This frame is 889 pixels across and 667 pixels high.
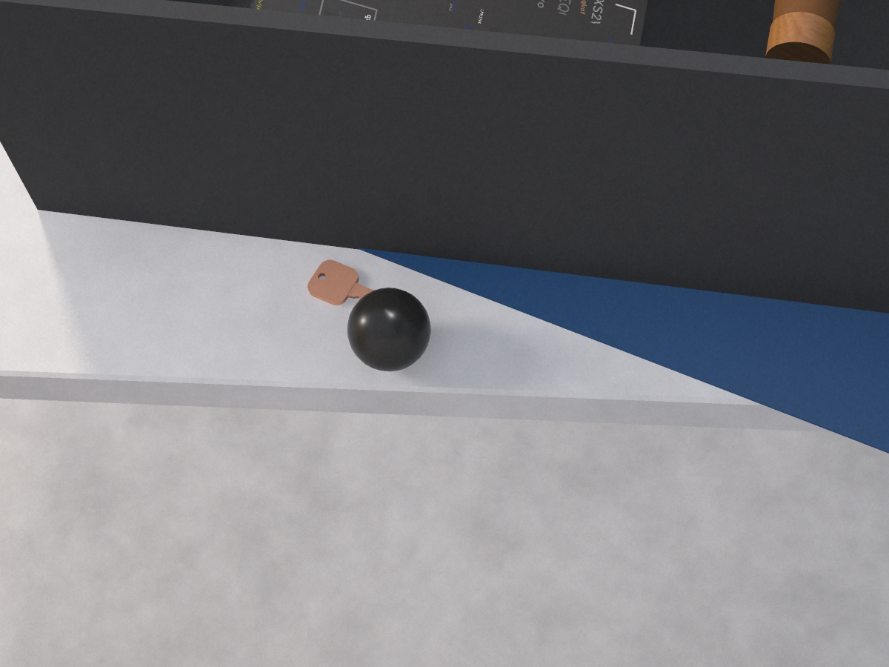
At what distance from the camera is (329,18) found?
2.474 feet

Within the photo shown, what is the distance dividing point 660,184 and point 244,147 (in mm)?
197

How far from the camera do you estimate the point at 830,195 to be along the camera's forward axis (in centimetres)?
77.3

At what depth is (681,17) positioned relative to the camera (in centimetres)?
94.6

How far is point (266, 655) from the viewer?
59.16 inches

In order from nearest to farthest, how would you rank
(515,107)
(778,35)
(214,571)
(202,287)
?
(515,107)
(778,35)
(202,287)
(214,571)

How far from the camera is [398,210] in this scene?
2.817 feet

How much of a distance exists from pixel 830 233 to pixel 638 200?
0.087m

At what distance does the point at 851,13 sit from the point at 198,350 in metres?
0.382

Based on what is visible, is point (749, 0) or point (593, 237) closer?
point (593, 237)

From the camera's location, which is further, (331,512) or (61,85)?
(331,512)

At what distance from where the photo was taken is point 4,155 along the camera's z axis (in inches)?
37.57

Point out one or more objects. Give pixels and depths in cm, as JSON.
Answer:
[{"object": "ball", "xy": [389, 329], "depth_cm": 82.9}]

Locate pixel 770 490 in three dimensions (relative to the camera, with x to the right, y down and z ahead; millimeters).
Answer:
(279, 134, 1527)

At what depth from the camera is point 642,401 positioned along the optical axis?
0.840 meters

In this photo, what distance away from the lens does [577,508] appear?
60.58 inches

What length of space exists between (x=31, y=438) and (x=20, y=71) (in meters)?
0.858

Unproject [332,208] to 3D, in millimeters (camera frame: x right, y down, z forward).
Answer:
(-55, -61, 870)
